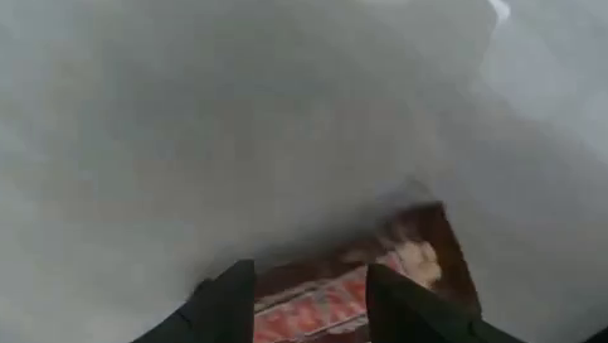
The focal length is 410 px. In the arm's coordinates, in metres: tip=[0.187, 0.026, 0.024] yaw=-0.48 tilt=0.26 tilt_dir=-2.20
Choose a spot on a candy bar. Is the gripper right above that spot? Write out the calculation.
Candy bar: pixel (413, 256)
Where the gripper would land: (311, 206)
Error right in the picture ≈ 0.034 m
Error up in the picture ≈ -0.013 m
Picture right, in the arm's axes = (cos(yaw), sin(yaw)) = (cos(-0.48), sin(-0.48)) = (0.887, -0.462)
Picture up, in the arm's axes = (-sin(yaw), cos(yaw)) = (0.462, 0.887)
Move = error right * picture right + error up * picture up = 0.034 * (0.887, -0.462) + (-0.013) * (0.462, 0.887) = (0.024, -0.027) m
Target = tip + move = (0.187, 0.026) + (0.024, -0.027) = (0.211, -0.001) m
Length of the move = sqrt(0.024^2 + (-0.027)^2) = 0.036 m
Lined up (within 0.02 m)? 0.036 >= 0.02, so no
